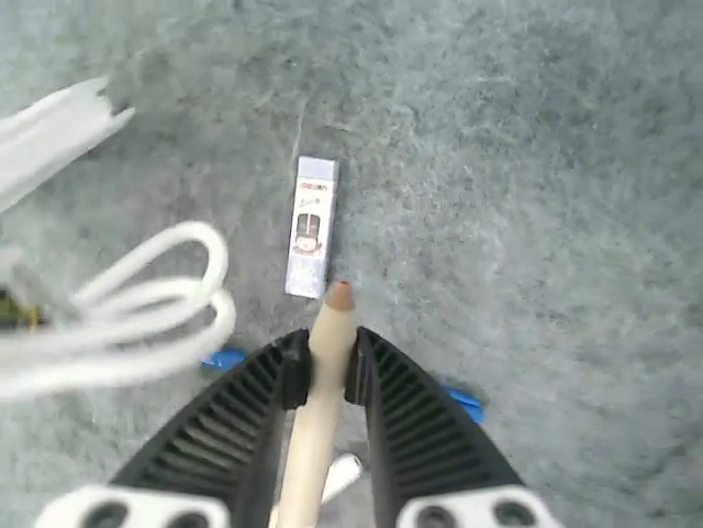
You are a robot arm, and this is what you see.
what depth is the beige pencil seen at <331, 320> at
126 mm.
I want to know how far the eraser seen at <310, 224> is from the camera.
216 mm.
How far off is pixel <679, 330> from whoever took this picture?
224 mm.
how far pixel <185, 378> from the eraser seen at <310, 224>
107 mm.
